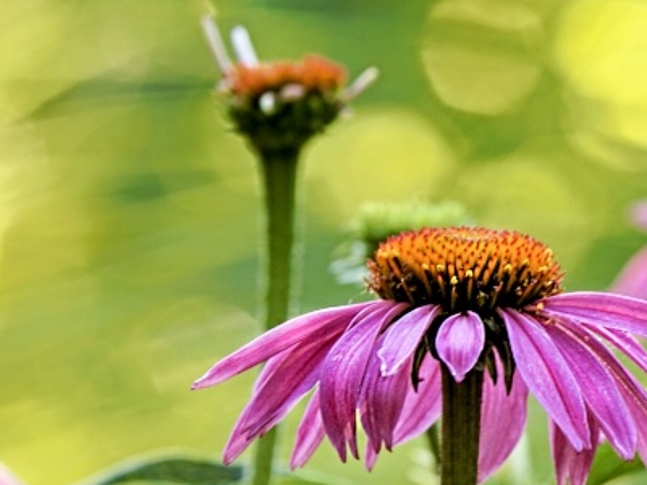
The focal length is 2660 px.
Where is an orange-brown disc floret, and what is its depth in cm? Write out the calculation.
Position in the image: (465, 270)
Opposite edges: (369, 267), (562, 272)
Size in the image = sqrt((562 - 369)^2 + (272 - 267)^2) = 193 px
Actual size: about 3.1 cm
Distance from the camera = focal length * actual size / size in the image = 2660 * 3.1 / 193 = 42.7 cm
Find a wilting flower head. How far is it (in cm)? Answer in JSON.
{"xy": [481, 338], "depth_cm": 41.2}
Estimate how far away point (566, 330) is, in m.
0.43
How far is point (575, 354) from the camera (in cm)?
42.1
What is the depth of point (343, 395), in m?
0.41
